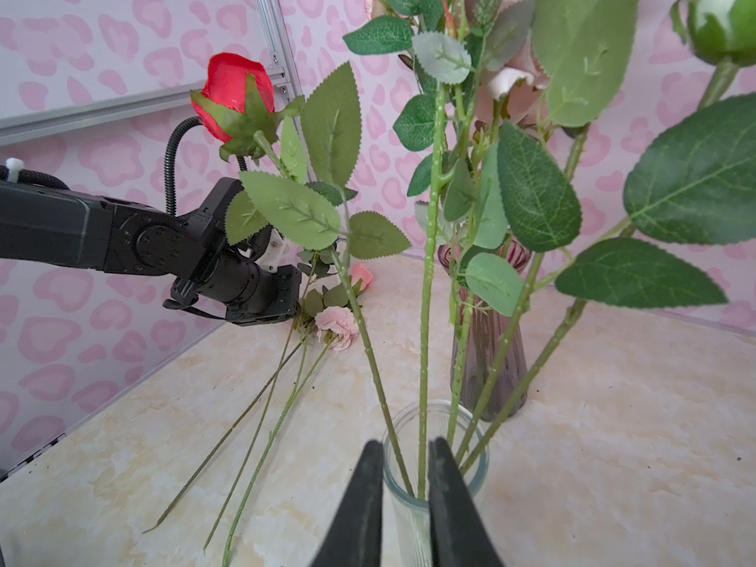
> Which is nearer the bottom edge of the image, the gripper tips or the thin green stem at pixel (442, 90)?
the gripper tips
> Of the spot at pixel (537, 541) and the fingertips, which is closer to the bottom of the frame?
the spot at pixel (537, 541)
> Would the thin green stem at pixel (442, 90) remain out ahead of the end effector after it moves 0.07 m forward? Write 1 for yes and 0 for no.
1
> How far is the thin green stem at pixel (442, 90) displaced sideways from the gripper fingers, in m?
right by 0.02 m
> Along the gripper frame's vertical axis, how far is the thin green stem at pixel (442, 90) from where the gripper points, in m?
up by 0.08 m
